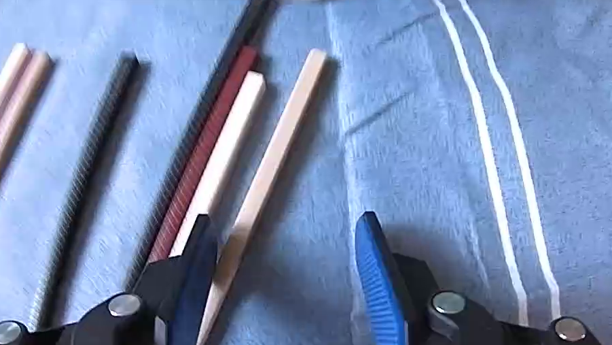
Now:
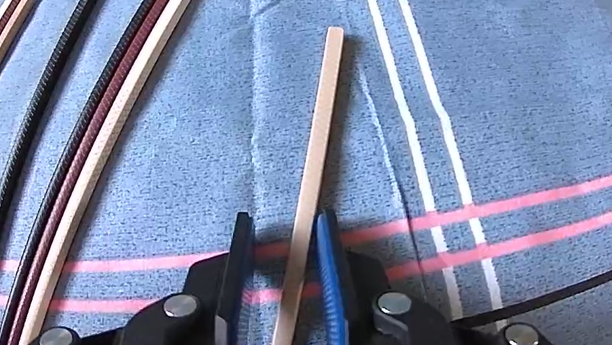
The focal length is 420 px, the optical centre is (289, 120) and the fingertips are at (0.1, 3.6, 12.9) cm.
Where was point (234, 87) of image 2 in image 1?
[326, 242]
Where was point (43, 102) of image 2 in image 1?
[73, 223]
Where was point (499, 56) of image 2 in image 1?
[603, 202]
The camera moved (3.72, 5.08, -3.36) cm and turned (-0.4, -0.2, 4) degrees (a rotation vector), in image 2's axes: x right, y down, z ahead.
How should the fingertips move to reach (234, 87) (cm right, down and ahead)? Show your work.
In image 1: (326, 242)
Lens distortion: small
Without the rotation = (326, 242) rotated by (0.4, 0.2, -4) degrees = (336, 236)
Disparity in y = 236 − 87 = 149 px
Pixels from centre = 236 − 120 = 116 px
Depth = (focal length × move down − pixels from centre × move ahead) ÷ disparity = (420 × 5.08 − 116 × (-3.36)) ÷ 149 = (2133.6 − (-389.76)) ÷ 149 = 2523.36 ÷ 149 = 16.9 cm
Right of the camera = (x − centre x) × depth ÷ focal length = (234 − 289) × 16.9 ÷ 420 = -2.2 cm
Down from the camera = (y − centre y) × depth ÷ focal length = (87 − 120) × 16.9 ÷ 420 = -1.3 cm
Offset = (right, down, depth) − fingertips = (-2.2, -1.3, 16.9) − (0.1, 3.6, 12.9) = (-2.3, -4.9, 4.0) cm
Would closing now pinch that exact spot? no
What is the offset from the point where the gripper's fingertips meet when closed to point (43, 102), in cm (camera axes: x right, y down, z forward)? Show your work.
In image 1: (73, 223)
Lens distortion: too large to triangulate
Estimated depth ≈ 16.7 cm
Right of the camera ≈ -11.2 cm
Down from the camera ≈ -0.8 cm
Offset = (right, down, depth) − fingertips = (-11.2, -0.8, 16.7) − (0.1, 3.6, 12.9) = (-11.3, -4.4, 3.8) cm
Would closing now pinch that exact spot? no
